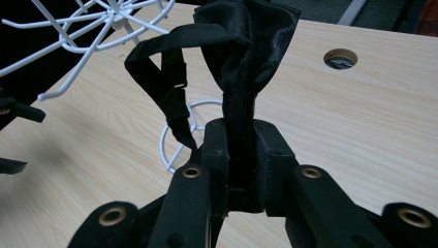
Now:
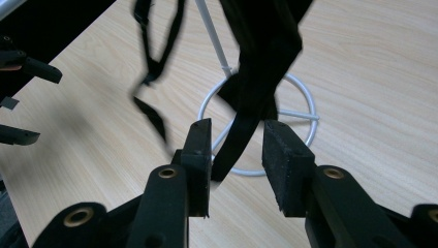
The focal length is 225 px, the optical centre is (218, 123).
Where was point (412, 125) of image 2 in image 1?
[308, 132]
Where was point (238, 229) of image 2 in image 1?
hidden
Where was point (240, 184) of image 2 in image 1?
hidden
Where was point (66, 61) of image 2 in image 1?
[45, 105]
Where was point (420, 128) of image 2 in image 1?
[313, 133]
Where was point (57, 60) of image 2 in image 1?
[36, 104]
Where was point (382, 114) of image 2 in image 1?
[290, 126]
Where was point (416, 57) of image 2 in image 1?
[310, 86]
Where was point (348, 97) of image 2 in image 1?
[268, 116]
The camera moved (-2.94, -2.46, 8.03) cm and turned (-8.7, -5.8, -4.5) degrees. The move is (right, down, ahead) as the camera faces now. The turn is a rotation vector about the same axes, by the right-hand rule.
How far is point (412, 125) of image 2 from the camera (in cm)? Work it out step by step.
Match in image 1: (308, 132)
Lens distortion: small
Corrected for the turn = (308, 132) rotated by (8.7, 5.8, 4.5) degrees = (336, 106)
Shift in x = 336 - 412 = -76 px
Pixels from centre = 336 - 218 = 118 px
Depth = (focal length * move right - pixels from centre * move ahead) / shift = (225 * (-2.94) - 118 * 8.03) / (-76) = (-661.5 - 947.54) / (-76) = -1609.04 / (-76) = 21.2 cm
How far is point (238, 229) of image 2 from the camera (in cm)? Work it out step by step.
Match in image 1: hidden, so can't triangulate
Estimated depth ≈ 21.3 cm
